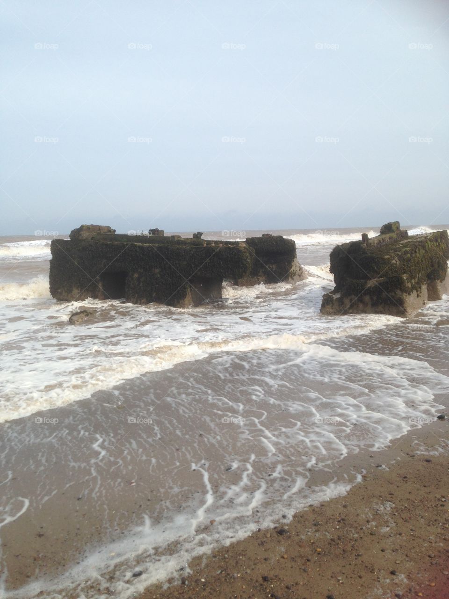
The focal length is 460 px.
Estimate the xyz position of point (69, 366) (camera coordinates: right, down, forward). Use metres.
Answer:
(-2.09, 0.90, 6.16)

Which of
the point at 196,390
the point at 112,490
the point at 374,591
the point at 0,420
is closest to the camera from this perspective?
the point at 374,591

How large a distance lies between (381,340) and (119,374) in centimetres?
419

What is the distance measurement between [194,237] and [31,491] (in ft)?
28.8

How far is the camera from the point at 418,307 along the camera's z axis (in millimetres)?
9672

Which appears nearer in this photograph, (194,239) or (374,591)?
(374,591)

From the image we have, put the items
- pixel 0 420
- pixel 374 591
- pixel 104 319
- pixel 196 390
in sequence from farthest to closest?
pixel 104 319 > pixel 196 390 > pixel 0 420 > pixel 374 591

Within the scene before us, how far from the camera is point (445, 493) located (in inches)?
123

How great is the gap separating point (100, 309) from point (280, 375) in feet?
20.4

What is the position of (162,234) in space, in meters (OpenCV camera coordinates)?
(-1.69, -1.77, 12.45)

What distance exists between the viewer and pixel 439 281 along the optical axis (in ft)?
36.7

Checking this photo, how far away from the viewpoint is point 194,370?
607 centimetres

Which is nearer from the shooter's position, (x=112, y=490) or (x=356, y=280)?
(x=112, y=490)

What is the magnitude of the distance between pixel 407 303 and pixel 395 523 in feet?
23.1

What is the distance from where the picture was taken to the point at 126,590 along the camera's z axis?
237cm

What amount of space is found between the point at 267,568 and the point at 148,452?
1.65m

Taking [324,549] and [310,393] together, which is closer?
[324,549]

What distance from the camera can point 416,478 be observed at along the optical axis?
10.9ft

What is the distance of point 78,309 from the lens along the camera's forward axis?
10586 mm

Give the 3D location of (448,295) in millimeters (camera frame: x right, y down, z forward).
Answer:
(5705, -113, 11602)

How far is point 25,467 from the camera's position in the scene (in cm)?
366

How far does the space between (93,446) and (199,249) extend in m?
7.26

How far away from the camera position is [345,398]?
4906mm
